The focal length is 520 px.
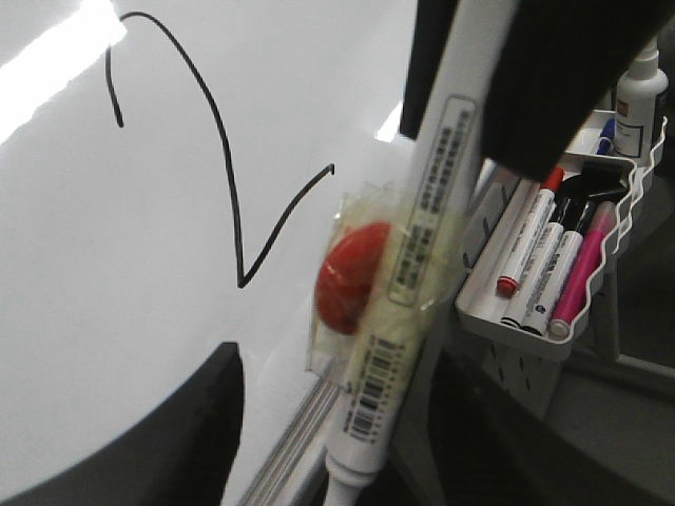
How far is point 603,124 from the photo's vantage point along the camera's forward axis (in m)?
0.563

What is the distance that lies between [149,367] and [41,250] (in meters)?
0.062

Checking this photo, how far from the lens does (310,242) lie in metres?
0.247

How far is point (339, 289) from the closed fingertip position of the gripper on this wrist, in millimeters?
21

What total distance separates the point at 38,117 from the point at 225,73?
0.282 feet

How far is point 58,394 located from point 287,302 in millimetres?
94

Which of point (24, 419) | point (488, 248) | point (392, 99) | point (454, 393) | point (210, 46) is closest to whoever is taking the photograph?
point (454, 393)

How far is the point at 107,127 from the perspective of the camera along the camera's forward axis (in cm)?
23.1

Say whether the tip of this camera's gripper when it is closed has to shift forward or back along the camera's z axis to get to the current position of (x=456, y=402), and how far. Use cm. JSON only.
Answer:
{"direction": "back", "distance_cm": 2.0}

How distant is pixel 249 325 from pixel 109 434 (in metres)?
0.065

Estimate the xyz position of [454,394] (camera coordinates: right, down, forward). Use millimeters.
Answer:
(22, 30, 98)

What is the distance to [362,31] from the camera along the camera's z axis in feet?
0.988

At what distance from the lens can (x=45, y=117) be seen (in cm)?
22.3

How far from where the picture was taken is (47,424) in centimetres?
18.7

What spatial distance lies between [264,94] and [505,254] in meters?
0.259

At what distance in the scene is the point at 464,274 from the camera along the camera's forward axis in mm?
410

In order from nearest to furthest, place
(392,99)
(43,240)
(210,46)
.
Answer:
(43,240) → (210,46) → (392,99)

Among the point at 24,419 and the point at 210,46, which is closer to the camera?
the point at 24,419

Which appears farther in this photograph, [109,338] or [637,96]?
[637,96]

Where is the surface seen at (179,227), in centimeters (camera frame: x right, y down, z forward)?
(-6.9, -0.2, 22.8)

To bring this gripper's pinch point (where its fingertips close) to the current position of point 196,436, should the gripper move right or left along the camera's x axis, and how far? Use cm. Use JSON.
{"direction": "left", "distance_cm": 2.1}

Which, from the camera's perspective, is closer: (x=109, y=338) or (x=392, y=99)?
(x=109, y=338)

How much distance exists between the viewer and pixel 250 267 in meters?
0.233

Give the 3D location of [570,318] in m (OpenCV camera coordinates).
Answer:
(0.166, 0.062, 0.374)

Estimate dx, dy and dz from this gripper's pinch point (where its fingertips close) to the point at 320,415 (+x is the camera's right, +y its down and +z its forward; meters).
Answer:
(-0.007, 0.045, 0.104)

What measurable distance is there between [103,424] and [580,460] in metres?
0.174

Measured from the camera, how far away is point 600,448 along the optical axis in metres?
0.942
